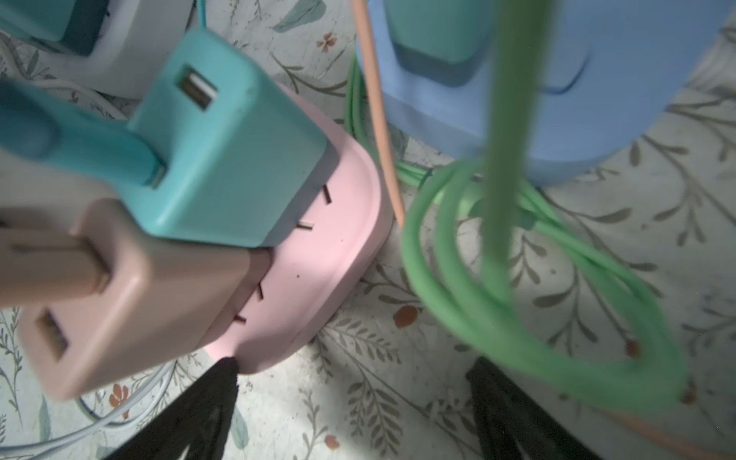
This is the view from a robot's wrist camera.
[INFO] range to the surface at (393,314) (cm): 11.0
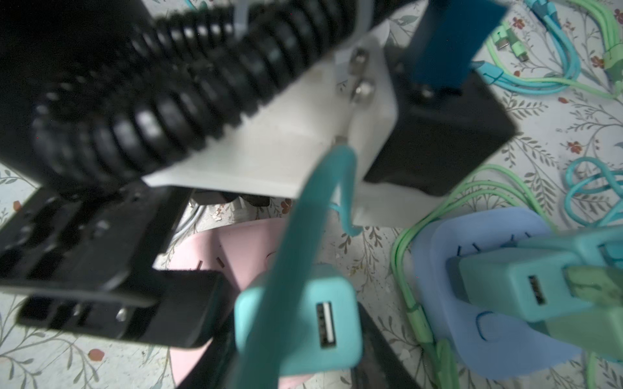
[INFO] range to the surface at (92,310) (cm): 6.9
